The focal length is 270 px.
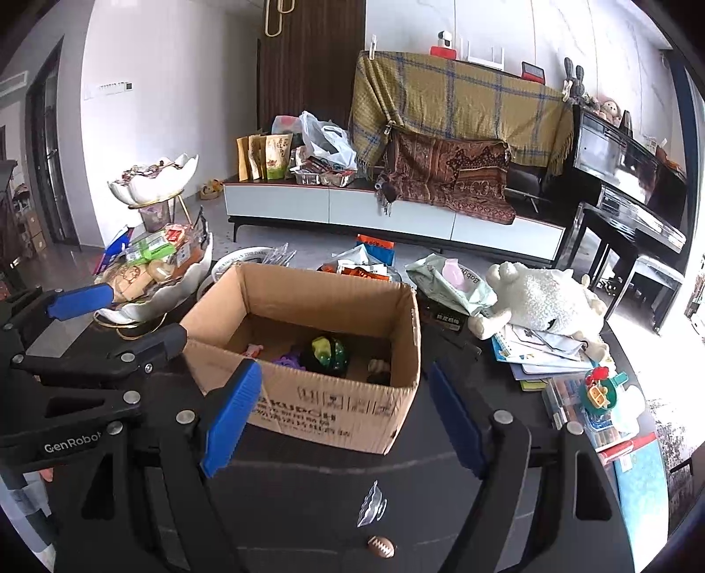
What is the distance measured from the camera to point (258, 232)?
1.72 meters

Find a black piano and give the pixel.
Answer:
[630, 176]

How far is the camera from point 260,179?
1441 mm

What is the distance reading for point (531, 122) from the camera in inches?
39.67

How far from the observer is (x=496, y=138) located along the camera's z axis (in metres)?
1.13

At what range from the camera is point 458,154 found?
49.04 inches

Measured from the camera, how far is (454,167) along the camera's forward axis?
4.252 feet

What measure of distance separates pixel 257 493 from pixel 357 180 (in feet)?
4.72

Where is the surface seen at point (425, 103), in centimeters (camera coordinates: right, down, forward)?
(42.1, -95.6, 113.4)

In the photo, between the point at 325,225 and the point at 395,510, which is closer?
the point at 395,510

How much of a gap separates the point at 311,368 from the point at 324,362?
0.066 ft

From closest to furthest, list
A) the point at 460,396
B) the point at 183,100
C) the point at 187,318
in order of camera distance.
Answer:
the point at 460,396, the point at 187,318, the point at 183,100

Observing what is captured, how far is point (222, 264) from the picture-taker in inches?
19.48

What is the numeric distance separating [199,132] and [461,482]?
326.6 cm

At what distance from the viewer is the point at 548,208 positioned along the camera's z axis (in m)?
1.23

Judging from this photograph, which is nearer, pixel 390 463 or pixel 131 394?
pixel 131 394

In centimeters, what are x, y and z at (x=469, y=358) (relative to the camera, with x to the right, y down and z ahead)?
(18.4, 10.6, 36.2)

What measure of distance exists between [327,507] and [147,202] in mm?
550
